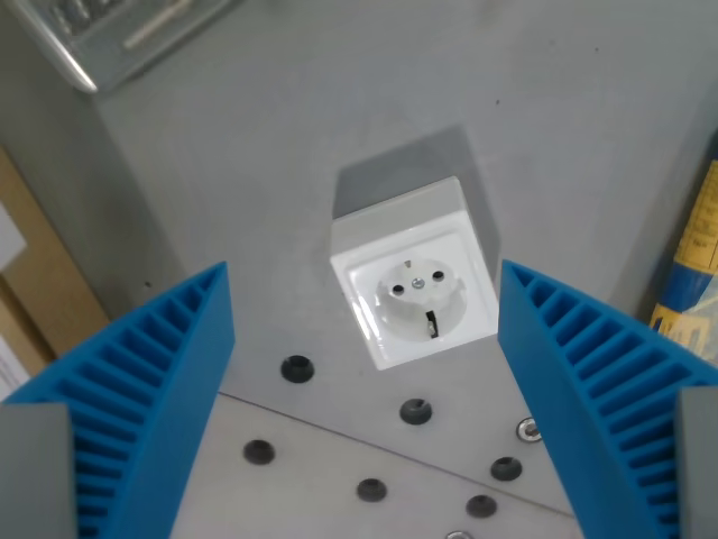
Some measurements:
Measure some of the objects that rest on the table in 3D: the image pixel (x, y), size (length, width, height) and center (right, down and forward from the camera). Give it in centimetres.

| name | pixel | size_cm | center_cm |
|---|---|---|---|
| white power socket | [411, 268] | [6.3, 6.1, 5.0] | [2.6, 0.0, 31.3] |

